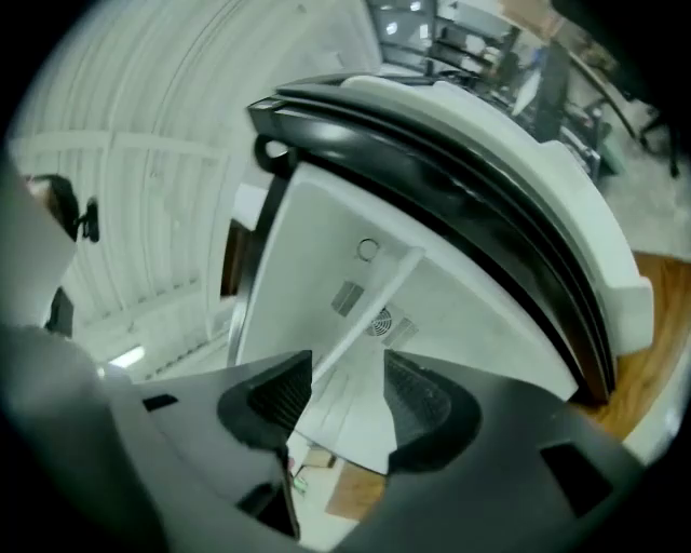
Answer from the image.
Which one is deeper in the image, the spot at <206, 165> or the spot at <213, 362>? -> spot at <213, 362>
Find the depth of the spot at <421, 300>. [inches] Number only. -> 12.9
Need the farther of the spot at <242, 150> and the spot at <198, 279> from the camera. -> spot at <198, 279>
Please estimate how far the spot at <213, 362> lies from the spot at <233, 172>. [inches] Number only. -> 125.5
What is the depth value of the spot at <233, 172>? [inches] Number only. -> 49.2
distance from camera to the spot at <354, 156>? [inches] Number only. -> 3.2
